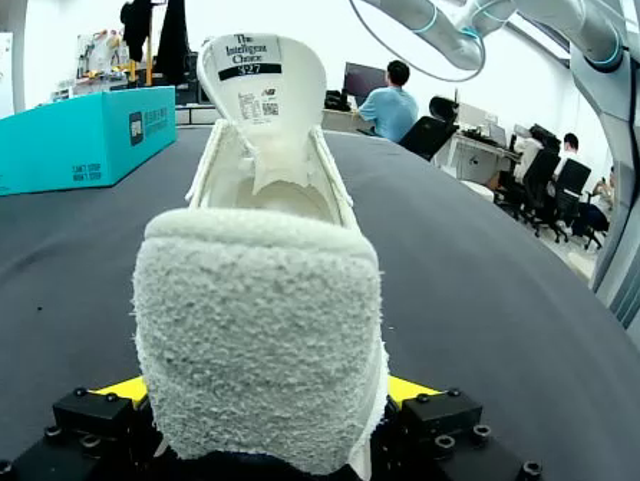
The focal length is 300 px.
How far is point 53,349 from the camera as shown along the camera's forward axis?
11.8 cm

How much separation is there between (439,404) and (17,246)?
14.35 inches

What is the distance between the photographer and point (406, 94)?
7.005 feet

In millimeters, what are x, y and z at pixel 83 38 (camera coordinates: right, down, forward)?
(-2457, -2377, 2022)

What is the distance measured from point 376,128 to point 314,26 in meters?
1.377

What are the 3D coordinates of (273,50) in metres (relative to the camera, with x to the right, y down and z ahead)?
(-0.020, -0.097, 0.132)

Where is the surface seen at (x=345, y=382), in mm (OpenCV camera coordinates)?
(6, 27, 54)

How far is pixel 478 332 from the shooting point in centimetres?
19.8

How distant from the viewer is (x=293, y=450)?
0.053m

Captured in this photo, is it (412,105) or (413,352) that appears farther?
(412,105)

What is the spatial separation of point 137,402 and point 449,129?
2.233 metres

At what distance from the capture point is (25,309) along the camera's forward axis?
0.442 ft

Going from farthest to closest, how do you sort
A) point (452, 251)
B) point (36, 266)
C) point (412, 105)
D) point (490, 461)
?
point (412, 105) → point (452, 251) → point (36, 266) → point (490, 461)

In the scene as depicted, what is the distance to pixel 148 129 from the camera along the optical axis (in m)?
0.467

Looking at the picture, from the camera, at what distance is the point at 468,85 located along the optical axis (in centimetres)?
303.4

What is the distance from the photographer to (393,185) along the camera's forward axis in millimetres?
490

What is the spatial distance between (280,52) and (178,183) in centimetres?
30.7

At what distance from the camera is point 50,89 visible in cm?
206.2

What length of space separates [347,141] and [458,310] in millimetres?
697

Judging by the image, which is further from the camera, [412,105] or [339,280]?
[412,105]

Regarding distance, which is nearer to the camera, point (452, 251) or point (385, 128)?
point (452, 251)

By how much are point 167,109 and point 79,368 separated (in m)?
0.606

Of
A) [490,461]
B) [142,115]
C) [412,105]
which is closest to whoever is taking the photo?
[490,461]
